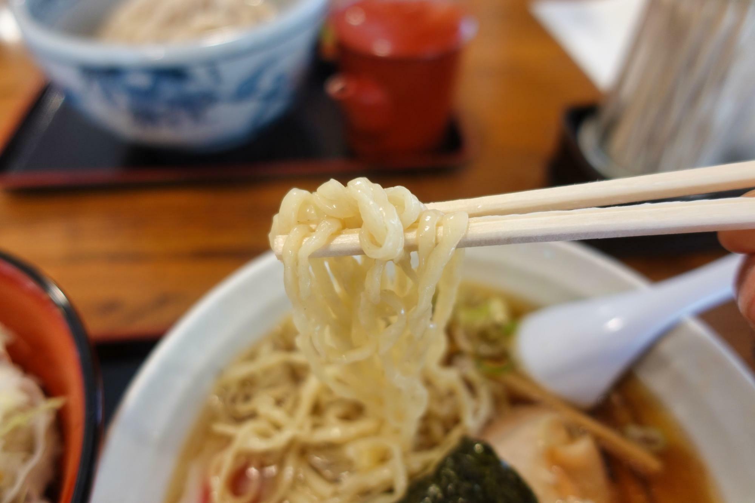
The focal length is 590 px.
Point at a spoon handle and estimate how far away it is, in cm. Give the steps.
Position in the image: (697, 288)
Endpoints: (657, 306), (740, 263)
Span in pixels = √((740 - 657)² + (306 - 263)²) = 93 px
Physical span ≈ 3.2 cm
Distance = focal length · physical span / span in pixels = 590 · 3.2 / 93 = 20.3 cm
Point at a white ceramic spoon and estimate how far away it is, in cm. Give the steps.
Position in the image: (611, 330)
Endpoints: (525, 371), (740, 260)
Span in pixels = √((740 - 525)² + (371 - 260)²) = 242 px
Physical span ≈ 8.4 cm
Distance = focal length · physical span / span in pixels = 590 · 8.4 / 242 = 20.5 cm
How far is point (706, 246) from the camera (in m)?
0.252
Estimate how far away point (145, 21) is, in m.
0.272
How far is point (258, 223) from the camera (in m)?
0.263
